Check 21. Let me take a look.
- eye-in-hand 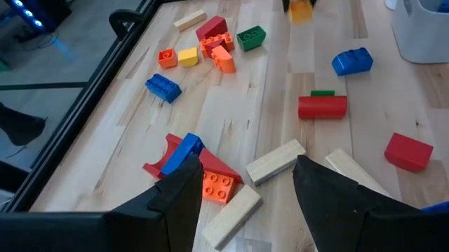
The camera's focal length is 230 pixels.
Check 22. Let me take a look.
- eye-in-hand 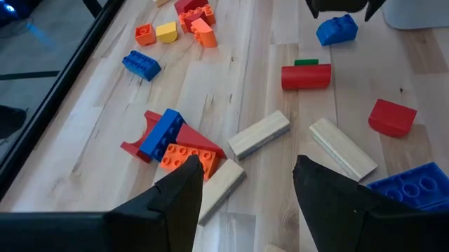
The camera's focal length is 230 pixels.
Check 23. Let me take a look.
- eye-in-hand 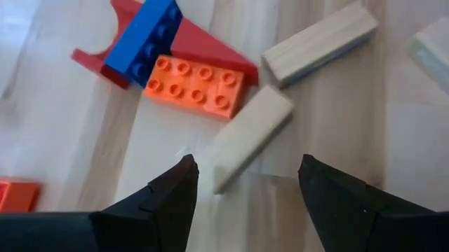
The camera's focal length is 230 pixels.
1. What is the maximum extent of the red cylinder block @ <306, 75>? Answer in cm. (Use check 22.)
Probably 6.0 cm.
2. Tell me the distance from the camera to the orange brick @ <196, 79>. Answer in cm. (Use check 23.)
The orange brick @ <196, 79> sits about 15.0 cm away.
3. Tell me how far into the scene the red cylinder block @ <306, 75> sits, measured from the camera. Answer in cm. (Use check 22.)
Depth: 29.0 cm.
